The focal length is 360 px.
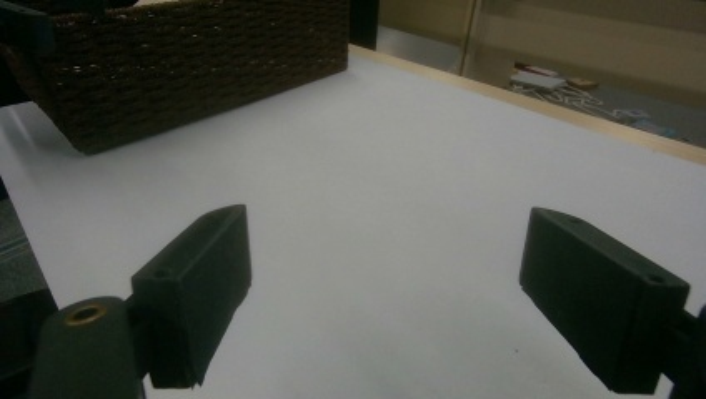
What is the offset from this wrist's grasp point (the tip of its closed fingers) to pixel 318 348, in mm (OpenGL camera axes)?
(-28, -78, -92)

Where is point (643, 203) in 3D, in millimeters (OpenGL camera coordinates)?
(250, -4, -308)

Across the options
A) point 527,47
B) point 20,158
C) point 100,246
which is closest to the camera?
point 100,246

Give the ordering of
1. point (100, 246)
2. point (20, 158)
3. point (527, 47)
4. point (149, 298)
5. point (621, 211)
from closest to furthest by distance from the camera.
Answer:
point (149, 298), point (100, 246), point (621, 211), point (20, 158), point (527, 47)

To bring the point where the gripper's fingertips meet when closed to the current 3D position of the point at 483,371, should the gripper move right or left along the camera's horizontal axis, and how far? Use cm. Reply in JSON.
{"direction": "right", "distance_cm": 6.2}

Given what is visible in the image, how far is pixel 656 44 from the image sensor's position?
1.279m

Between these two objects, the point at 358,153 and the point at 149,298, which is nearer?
the point at 149,298

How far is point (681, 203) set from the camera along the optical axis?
30.8cm

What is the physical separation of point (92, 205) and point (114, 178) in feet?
0.125

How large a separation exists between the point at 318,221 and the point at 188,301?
219 mm

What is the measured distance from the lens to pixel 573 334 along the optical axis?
77 mm

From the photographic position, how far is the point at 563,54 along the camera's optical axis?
150.3 centimetres

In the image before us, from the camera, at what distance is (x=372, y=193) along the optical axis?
31.6 cm

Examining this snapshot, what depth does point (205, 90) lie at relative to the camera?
410 mm

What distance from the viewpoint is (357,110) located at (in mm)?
447

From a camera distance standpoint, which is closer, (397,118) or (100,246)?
(100,246)

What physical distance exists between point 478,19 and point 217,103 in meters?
1.636

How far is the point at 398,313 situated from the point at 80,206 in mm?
275

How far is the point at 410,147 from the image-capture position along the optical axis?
379 millimetres

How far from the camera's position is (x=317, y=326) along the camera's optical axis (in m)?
0.215

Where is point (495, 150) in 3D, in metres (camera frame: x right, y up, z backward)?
(0.148, 0.051, -0.374)

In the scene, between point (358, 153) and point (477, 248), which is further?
point (358, 153)

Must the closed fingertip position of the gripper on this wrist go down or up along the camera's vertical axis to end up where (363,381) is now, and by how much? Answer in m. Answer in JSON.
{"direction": "down", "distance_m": 0.089}

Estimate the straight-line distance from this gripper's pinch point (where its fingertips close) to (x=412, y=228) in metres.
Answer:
0.175

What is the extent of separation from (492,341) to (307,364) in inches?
4.19

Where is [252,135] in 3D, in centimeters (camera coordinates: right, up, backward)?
(-10.9, 7.0, -39.5)

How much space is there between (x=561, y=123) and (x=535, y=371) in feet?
1.081
